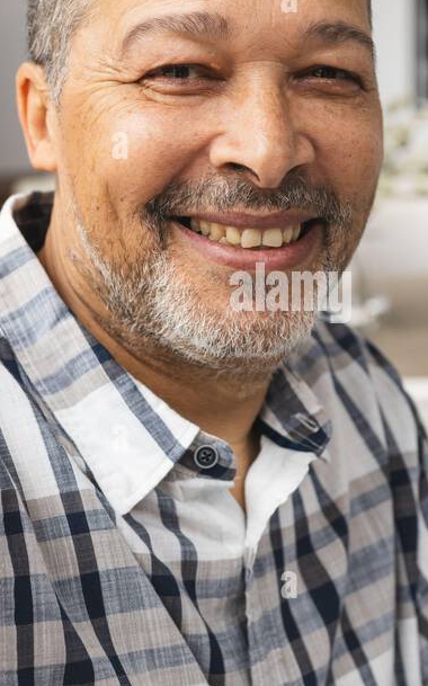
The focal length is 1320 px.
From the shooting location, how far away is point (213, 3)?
0.82 meters

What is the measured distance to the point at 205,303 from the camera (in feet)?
2.88

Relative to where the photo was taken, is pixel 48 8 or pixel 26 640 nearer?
pixel 26 640

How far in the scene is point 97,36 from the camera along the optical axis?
87 centimetres

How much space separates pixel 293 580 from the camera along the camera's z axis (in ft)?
3.08

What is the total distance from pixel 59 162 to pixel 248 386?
203mm

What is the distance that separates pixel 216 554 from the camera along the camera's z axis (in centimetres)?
87

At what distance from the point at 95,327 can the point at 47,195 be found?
0.52 ft

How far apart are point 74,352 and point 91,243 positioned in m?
0.07

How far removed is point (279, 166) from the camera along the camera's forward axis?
84cm

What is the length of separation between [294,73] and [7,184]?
770 centimetres

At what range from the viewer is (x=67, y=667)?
0.79m

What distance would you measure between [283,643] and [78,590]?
176 millimetres

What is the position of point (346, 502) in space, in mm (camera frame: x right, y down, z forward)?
(101, 122, 1002)

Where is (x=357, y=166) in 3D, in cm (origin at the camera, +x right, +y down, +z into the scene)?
(10, -12, 91)

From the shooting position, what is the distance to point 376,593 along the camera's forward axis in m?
1.02

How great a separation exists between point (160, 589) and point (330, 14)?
1.26 feet

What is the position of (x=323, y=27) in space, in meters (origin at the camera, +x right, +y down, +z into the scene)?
(0.07, -0.20, 0.85)

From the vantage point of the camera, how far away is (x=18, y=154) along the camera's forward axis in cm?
891

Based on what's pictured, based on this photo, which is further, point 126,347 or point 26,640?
point 126,347
